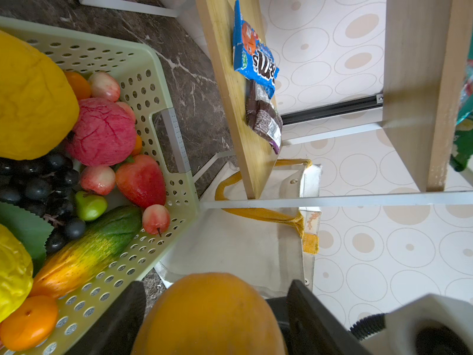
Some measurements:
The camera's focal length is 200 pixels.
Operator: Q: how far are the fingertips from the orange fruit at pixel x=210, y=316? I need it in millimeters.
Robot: 30 millimeters.
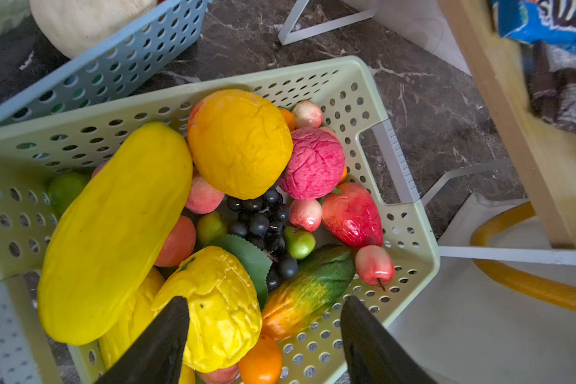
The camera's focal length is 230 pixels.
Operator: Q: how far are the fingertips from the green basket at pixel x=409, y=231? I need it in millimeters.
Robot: 202 millimeters.
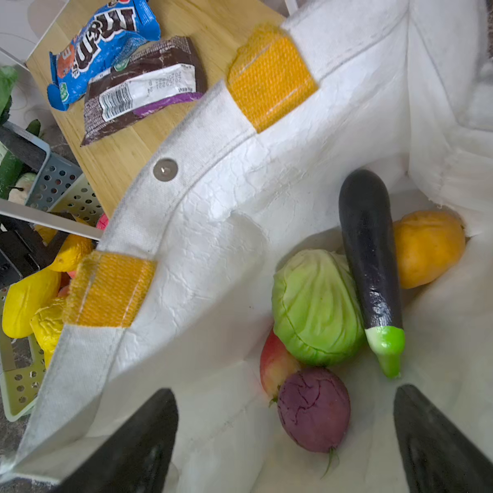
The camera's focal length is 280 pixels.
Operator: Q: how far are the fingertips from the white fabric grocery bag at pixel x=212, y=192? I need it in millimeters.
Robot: 130 millimeters.
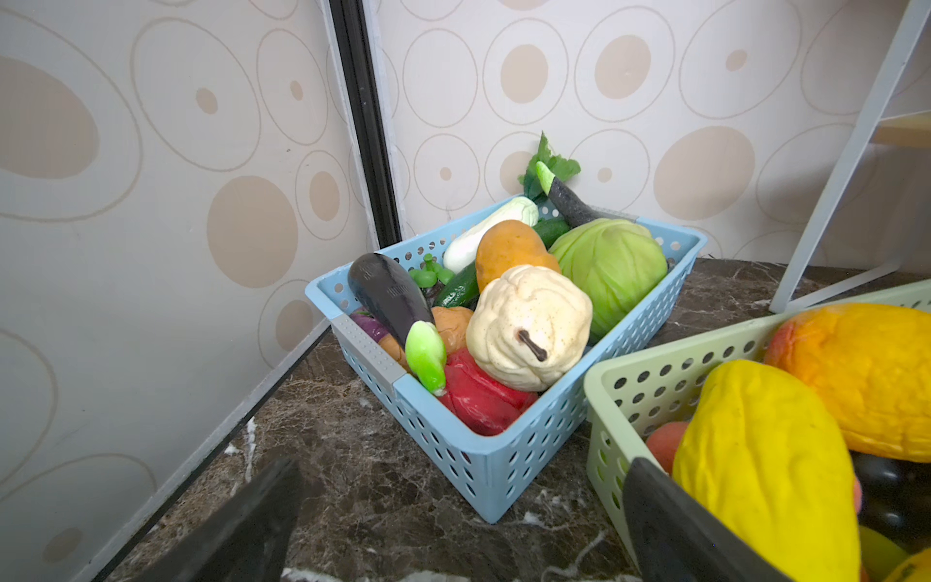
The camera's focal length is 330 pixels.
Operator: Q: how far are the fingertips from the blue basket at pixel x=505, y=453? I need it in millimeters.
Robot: 65 millimeters.
